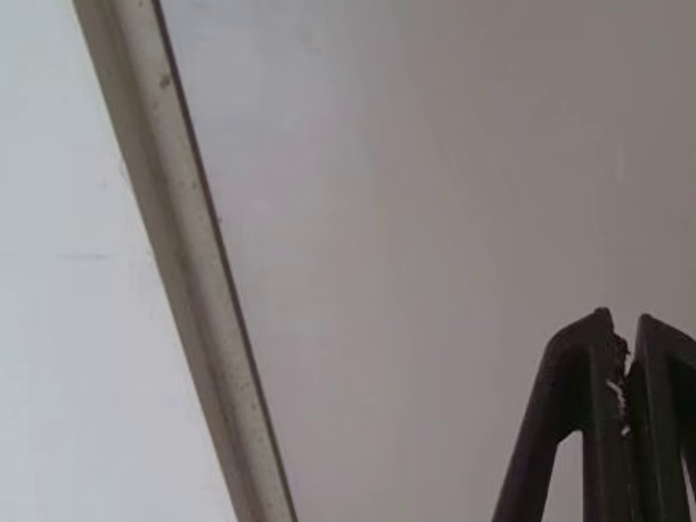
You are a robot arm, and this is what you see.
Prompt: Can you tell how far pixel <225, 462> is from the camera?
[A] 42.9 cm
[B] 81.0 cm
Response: [B]

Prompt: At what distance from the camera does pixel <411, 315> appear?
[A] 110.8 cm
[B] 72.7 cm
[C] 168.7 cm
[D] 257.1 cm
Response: [B]

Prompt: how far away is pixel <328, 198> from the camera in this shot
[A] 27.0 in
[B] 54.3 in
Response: [A]

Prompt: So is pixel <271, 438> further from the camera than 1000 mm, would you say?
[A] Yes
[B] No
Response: [B]

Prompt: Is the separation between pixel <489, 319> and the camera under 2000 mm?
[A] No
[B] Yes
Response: [B]

